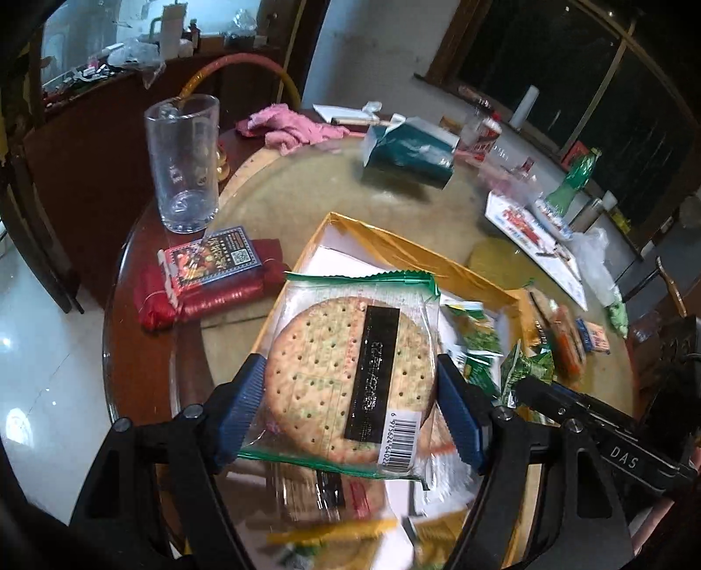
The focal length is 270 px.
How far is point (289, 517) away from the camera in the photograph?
0.106m

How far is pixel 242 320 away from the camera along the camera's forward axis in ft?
0.758

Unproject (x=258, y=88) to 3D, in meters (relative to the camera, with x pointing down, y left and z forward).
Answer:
(-1.018, 0.455, 1.031)

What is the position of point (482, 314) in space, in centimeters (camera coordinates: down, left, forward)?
(2.6, -13.9, 25.4)

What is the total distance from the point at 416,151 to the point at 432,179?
0.185 ft

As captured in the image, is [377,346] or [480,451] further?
[377,346]

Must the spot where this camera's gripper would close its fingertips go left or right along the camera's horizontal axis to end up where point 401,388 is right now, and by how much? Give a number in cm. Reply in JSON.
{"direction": "right", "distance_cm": 2.0}

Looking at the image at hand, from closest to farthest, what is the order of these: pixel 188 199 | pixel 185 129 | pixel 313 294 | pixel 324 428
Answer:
1. pixel 324 428
2. pixel 313 294
3. pixel 185 129
4. pixel 188 199

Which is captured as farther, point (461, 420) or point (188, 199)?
point (188, 199)

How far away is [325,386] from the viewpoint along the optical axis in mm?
97

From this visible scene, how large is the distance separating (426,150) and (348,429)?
40.5 centimetres

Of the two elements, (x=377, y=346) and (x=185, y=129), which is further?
(x=185, y=129)

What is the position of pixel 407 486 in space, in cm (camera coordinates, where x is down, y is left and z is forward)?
(14.2, -4.3, 15.4)

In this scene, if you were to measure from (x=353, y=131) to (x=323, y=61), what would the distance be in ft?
4.262

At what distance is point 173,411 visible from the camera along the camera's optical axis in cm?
16.9

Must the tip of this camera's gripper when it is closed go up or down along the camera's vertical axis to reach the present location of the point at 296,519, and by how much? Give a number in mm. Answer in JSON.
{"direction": "down", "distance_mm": 91}

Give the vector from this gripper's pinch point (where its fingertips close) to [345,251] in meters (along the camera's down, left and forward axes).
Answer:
(-0.071, 0.002, 0.127)

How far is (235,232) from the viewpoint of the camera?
0.811 ft

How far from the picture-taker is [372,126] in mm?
384

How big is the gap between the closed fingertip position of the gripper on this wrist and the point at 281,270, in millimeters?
151

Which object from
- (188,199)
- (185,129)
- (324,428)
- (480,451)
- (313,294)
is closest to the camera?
(480,451)

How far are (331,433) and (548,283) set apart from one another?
1.584ft

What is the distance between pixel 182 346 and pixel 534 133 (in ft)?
5.784

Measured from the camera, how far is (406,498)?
148 mm

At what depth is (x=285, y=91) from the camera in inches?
46.74

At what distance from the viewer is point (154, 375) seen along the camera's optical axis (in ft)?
0.589

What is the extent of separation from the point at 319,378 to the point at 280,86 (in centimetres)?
160.4
